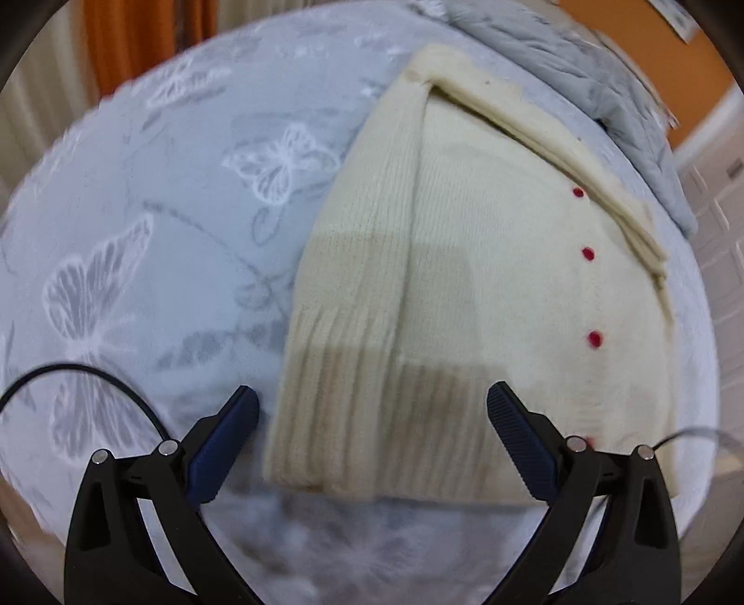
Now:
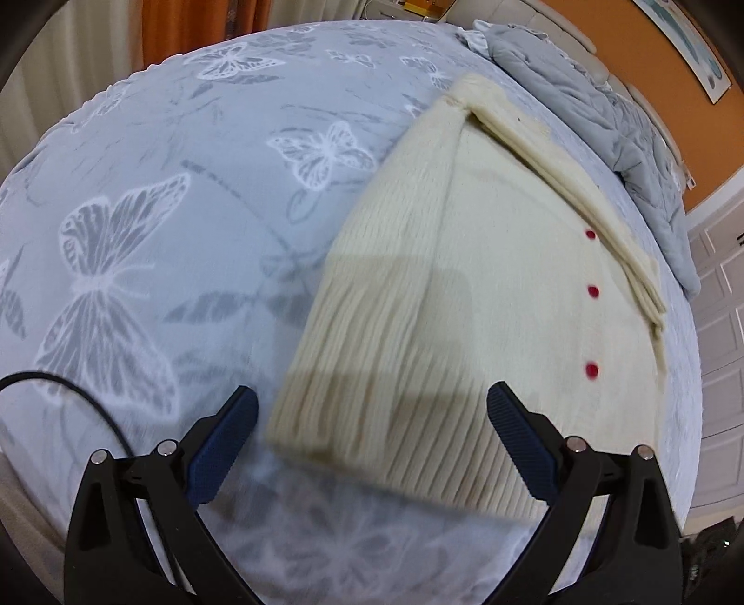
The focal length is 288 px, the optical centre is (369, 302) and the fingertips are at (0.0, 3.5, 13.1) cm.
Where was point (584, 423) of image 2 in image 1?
[591, 398]
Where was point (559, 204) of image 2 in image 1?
[541, 166]
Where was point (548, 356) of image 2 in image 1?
[547, 336]
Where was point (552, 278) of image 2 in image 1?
[542, 249]
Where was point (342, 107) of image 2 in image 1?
[296, 106]
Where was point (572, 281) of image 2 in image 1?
[565, 248]
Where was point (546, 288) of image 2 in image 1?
[537, 262]
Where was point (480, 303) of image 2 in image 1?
[467, 296]
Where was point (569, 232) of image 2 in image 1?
[556, 195]
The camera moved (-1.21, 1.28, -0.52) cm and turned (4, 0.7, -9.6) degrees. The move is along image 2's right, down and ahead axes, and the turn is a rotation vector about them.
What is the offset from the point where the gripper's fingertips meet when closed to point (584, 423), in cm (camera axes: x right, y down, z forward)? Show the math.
Same point in image 1: (591, 398)
Lens distortion: significant, but it mostly cancels in the depth
Without the rotation = (591, 398) rotated by (-4, -0.7, 9.6) degrees = (571, 456)
Parallax in y = 456 - 423 = 33 px
Pixels from centre = 456 - 302 = 154 px
Depth = (focal length * move down - pixels from centre * move ahead) / parallax = (288 * 1.28 - 154 * (-0.52)) / 33 = (368.64 - (-80.08)) / 33 = 448.72 / 33 = 13.6 cm
Right of the camera ≈ 14.0 cm
Down from the camera ≈ 7.9 cm
From the fingertips = (right, down, depth) - fingertips = (14.0, 7.9, 13.6) - (0.0, 3.5, 13.1) = (14.0, 4.4, 0.5) cm
Between the fingers? no
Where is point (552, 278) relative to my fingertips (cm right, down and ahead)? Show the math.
Same point in image 1: (542, 249)
Lens distortion: significant, but it mostly cancels in the depth
Without the rotation = (542, 249) rotated by (-4, -0.7, 9.6) degrees = (541, 299)
Parallax in y = 299 - 278 = 21 px
Pixels from centre = 299 - 302 = -3 px
Depth = (focal length * move down - pixels from centre * move ahead) / parallax = (288 * 1.28 - (-3) * (-0.52)) / 21 = (368.64 - 1.56) / 21 = 367.08 / 21 = 17.5 cm
Right of the camera ≈ 13.0 cm
Down from the camera ≈ -1.8 cm
From the fingertips = (right, down, depth) - fingertips = (13.0, -1.8, 17.5) - (0.0, 3.5, 13.1) = (13.0, -5.3, 4.4) cm
Between the fingers? no
